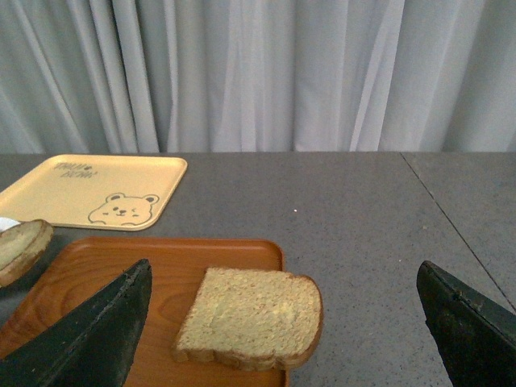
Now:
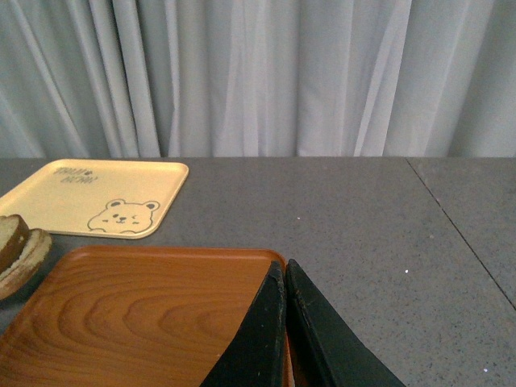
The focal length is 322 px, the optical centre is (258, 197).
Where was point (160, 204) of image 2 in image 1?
[159, 197]
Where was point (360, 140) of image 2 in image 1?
[356, 136]
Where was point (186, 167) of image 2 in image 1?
[185, 162]
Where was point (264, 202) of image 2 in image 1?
[261, 196]
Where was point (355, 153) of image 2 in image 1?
[351, 148]
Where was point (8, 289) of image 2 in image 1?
[11, 276]
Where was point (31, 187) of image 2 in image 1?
[31, 182]
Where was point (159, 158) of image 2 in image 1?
[158, 153]
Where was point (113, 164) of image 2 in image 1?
[112, 159]
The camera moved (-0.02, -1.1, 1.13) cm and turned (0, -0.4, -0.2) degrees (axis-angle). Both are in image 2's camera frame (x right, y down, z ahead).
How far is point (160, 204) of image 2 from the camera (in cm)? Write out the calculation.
Match in image 1: (159, 197)
Lens distortion: small
Without the rotation = (159, 197) rotated by (0, 0.4, 0.2) degrees = (161, 197)
Parallax in y = 197 − 204 = -7 px, too small to triangulate
Depth ≈ 54.9 cm
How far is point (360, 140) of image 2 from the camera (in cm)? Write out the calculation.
Match in image 1: (356, 136)
Lens distortion: small
Without the rotation = (356, 136) rotated by (0, 0.4, 0.2) degrees = (359, 136)
Parallax in y = 136 − 140 = -4 px, too small to triangulate
Depth ≈ 65.3 cm
